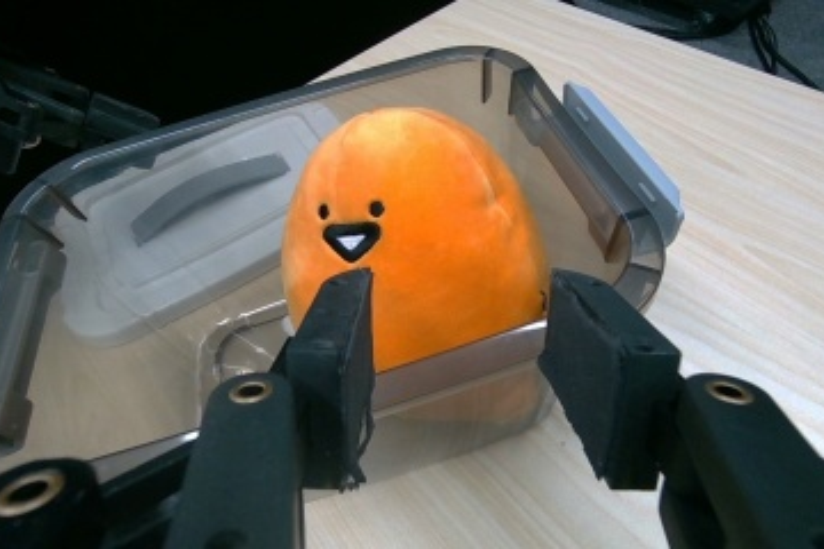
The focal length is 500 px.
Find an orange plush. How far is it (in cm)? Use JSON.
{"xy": [410, 211], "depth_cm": 17.9}
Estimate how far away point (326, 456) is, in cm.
7.6
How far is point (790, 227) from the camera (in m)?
0.303
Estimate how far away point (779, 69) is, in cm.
132.3
